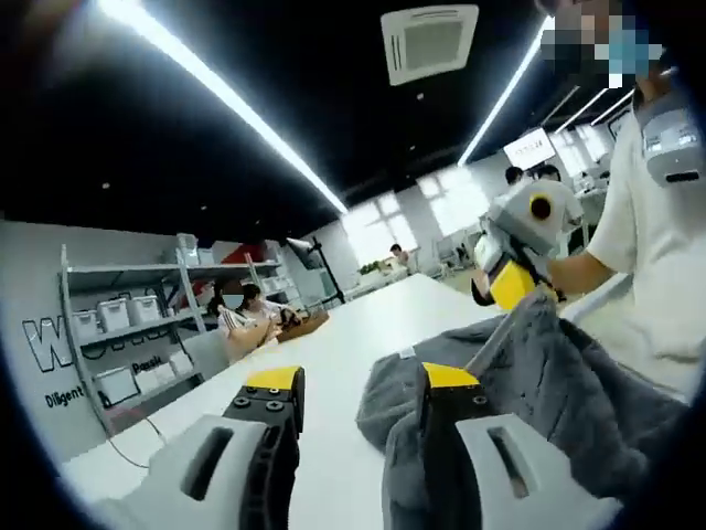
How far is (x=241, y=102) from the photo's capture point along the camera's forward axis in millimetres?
1354

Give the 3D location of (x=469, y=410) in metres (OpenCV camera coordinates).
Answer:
(0.039, 0.050, 0.064)

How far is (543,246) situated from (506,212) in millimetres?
53

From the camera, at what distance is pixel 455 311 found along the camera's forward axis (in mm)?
581

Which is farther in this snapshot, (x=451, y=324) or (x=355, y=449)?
(x=451, y=324)

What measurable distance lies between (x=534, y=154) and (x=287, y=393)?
116.45 inches

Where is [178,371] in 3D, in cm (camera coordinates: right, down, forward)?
(-175.8, 102.6, 159.4)

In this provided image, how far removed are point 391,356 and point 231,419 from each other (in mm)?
435

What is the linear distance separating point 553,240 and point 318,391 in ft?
1.595

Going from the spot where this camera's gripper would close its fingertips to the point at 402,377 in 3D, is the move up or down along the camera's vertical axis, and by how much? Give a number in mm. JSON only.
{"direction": "down", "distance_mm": 135}

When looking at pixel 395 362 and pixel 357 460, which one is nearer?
pixel 357 460

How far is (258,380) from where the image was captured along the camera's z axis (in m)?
0.086

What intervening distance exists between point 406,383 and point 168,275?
277.4 centimetres

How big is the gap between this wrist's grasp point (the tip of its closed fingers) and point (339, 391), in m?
0.345

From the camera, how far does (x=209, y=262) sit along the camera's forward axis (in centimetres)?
263.6

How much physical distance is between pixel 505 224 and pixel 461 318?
37.5 cm

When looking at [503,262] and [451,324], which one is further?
[451,324]

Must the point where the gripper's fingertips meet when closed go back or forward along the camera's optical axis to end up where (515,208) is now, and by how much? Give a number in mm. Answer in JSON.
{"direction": "forward", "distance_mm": 54}

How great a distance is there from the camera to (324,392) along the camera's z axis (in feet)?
1.401

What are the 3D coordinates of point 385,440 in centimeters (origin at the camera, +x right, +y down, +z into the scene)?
(3.1, 20.0, 21.3)

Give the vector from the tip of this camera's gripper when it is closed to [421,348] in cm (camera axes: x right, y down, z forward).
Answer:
(12.9, 11.4, 31.1)

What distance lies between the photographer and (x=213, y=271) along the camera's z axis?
269.1 cm

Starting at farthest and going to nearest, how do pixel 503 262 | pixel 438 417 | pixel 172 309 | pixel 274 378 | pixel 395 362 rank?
pixel 172 309, pixel 395 362, pixel 503 262, pixel 274 378, pixel 438 417

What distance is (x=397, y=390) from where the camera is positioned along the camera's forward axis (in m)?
0.320

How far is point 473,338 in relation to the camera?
363 millimetres

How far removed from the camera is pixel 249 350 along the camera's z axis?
1.349m

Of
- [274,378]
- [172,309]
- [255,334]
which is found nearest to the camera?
[274,378]
